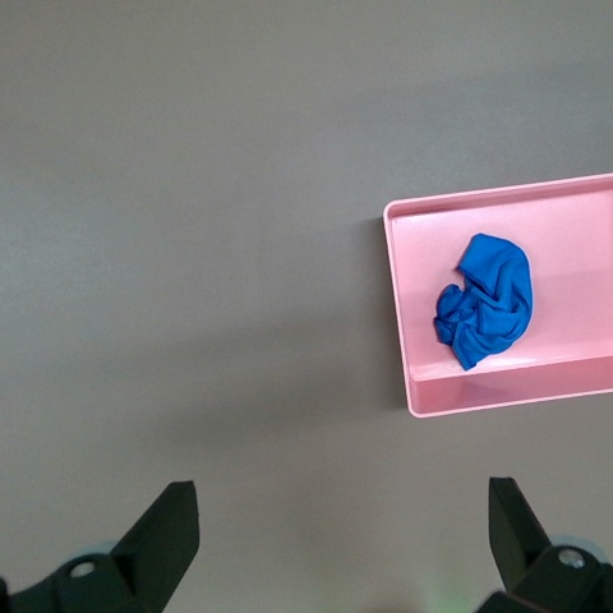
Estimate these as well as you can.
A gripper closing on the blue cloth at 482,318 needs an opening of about 11 centimetres.
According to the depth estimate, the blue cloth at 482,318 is 60 centimetres from the camera.
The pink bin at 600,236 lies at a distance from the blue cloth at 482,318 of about 19 centimetres.
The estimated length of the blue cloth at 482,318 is 16 centimetres.
